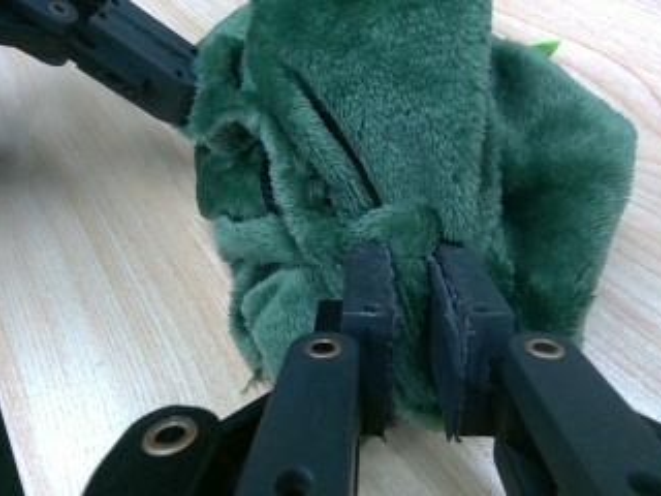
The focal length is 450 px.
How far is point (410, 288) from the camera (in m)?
0.093
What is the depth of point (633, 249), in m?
0.142
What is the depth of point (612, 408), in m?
0.056
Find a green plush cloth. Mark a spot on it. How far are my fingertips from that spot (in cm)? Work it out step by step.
Where the fingertips would meet: at (402, 273), depth ~ 11.2 cm
Green plush cloth: at (391, 129), depth ~ 9.5 cm
Forward = object depth - fingertip depth = 9.5 - 11.2 = -1.7 cm
Right of the fingertips ~ -0.4 cm
Down from the fingertips ~ -3.2 cm
Straight-line distance = sqrt(forward**2 + right**2 + down**2) = sqrt((-1.7)**2 + (-0.4)**2 + (-3.2)**2) = 3.6 cm
